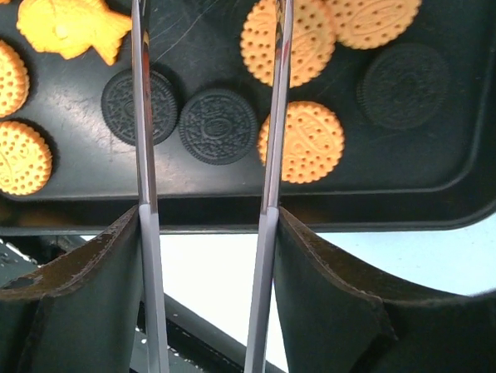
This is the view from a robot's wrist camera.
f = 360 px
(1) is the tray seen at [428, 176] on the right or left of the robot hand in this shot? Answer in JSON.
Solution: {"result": "right"}
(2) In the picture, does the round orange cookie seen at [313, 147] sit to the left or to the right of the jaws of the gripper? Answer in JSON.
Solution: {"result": "right"}
